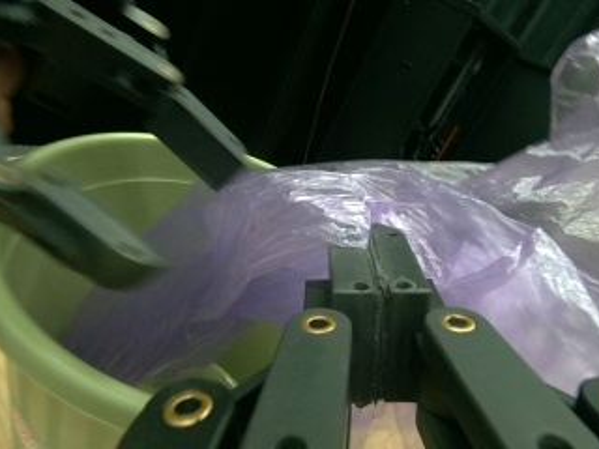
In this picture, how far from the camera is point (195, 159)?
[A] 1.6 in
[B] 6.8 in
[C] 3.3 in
[B]
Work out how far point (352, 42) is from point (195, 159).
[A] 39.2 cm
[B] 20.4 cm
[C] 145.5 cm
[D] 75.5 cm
[C]
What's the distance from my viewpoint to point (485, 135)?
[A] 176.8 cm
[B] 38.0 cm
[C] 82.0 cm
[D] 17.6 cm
[A]
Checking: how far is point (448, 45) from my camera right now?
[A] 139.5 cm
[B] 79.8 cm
[A]
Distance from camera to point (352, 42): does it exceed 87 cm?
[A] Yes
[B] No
[A]
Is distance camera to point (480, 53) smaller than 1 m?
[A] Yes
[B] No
[B]
